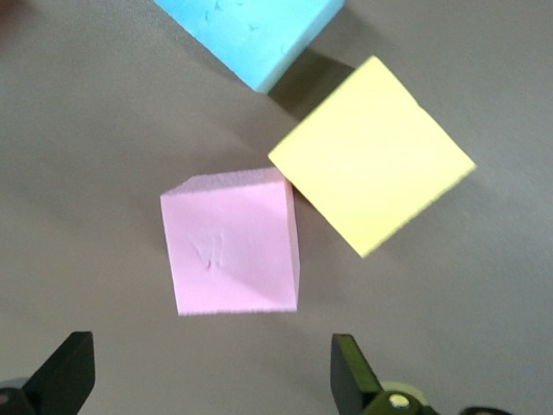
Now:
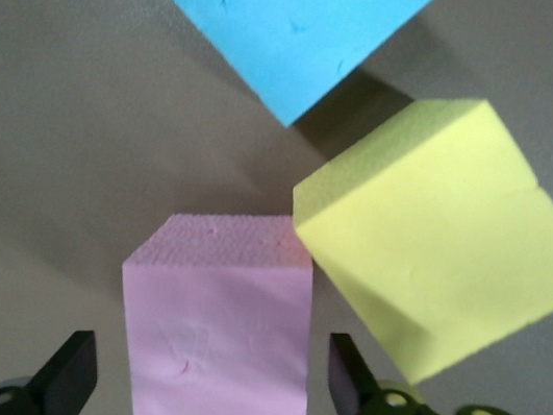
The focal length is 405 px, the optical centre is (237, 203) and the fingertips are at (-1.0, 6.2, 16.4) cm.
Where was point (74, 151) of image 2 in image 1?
[117, 138]
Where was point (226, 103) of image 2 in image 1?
[222, 89]
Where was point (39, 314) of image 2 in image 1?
[102, 272]
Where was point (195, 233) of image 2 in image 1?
[208, 181]
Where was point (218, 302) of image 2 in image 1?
[225, 215]
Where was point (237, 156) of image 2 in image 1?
[234, 127]
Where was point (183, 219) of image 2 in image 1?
[200, 177]
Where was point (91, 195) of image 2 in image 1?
[132, 170]
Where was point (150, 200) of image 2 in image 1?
[175, 168]
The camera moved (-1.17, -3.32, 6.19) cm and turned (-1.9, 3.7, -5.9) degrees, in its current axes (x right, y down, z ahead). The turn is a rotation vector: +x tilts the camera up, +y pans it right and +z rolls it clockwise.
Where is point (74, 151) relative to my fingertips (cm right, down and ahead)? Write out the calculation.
Match in image 1: (117, 138)
Lens distortion: small
Without the rotation = (117, 138) rotated by (1.9, -3.7, 5.9) degrees = (95, 109)
Parallax in y = 109 − 151 = -42 px
Pixels from centre = 109 − 203 = -94 px
Depth = (focal length × move down − pixels from centre × move ahead) / parallax = (405 × (-3.32) − (-94) × 6.19) / (-42) = (-1344.6 − (-581.86)) / (-42) = -762.74 / (-42) = 18.2 cm
Right of the camera = (x − centre x) × depth / focal length = (74 − 237) × 18.2 / 405 = -7.3 cm
Down from the camera = (y − centre y) × depth / focal length = (151 − 203) × 18.2 / 405 = -2.3 cm
Offset = (right, down, depth) − fingertips = (-7.3, -2.3, 18.2) − (-1.0, 6.2, 16.4) = (-6.3, -8.5, 1.8) cm
Would the fingertips close on that exact spot? no
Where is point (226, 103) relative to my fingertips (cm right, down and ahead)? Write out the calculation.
Match in image 1: (222, 89)
Lens distortion: small
Without the rotation = (222, 89) rotated by (1.9, -3.7, 5.9) degrees = (208, 72)
Parallax in y = 72 − 103 = -31 px
Pixels from centre = 72 − 203 = -131 px
Depth = (focal length × move down − pixels from centre × move ahead) / parallax = (405 × (-3.32) − (-131) × 6.19) / (-31) = (-1344.6 − (-810.89)) / (-31) = -533.71 / (-31) = 17.2 cm
Right of the camera = (x − centre x) × depth / focal length = (226 − 237) × 17.2 / 405 = -0.5 cm
Down from the camera = (y − centre y) × depth / focal length = (103 − 203) × 17.2 / 405 = -4.2 cm
Offset = (right, down, depth) − fingertips = (-0.5, -4.2, 17.2) − (-1.0, 6.2, 16.4) = (0.5, -10.4, 0.8) cm
Would the fingertips close on that exact spot? no
